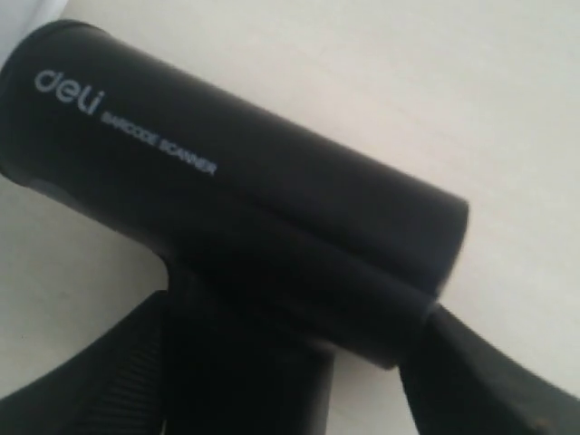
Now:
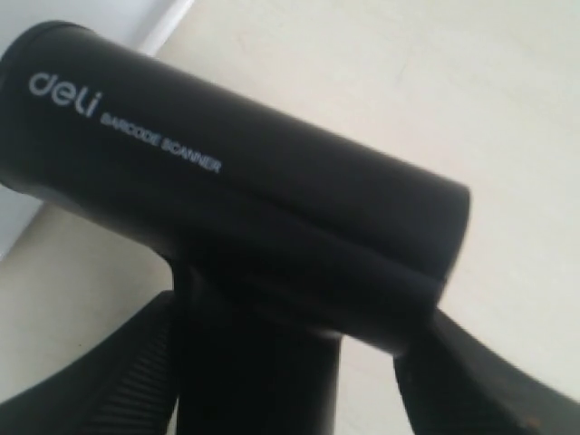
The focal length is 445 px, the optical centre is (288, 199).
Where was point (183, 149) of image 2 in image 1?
moved
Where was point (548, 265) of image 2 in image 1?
out of view
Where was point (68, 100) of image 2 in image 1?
moved
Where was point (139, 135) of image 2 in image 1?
moved
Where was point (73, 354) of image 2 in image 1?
[18, 355]
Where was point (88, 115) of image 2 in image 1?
moved
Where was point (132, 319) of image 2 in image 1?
on the gripper
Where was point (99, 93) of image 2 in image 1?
moved
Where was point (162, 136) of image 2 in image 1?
moved
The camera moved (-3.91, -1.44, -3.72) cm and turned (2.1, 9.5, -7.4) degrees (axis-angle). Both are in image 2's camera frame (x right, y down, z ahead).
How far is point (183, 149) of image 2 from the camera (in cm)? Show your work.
Same point in image 1: it moved, so can't triangulate
Depth ≈ 9.3 cm
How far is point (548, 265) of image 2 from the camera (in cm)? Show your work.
Same point in image 1: out of view, so can't triangulate
Depth ≈ 17.8 cm
